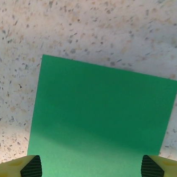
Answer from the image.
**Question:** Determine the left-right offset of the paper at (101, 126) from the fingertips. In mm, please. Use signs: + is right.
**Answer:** 7

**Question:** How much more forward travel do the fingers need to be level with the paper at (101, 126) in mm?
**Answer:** 32

